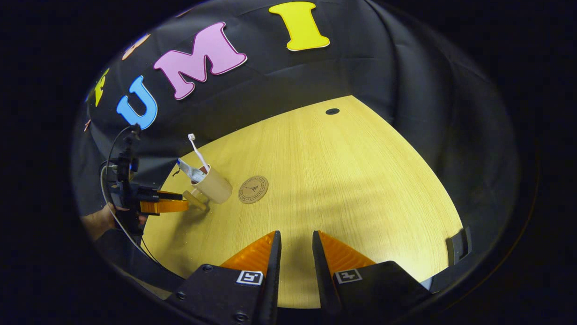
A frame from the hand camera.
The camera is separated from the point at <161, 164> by 748 millimetres.
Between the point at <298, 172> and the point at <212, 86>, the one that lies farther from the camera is the point at <212, 86>.
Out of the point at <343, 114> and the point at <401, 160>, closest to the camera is the point at <401, 160>.
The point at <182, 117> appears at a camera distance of 585 millimetres.
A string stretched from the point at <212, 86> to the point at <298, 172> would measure 545 millimetres.
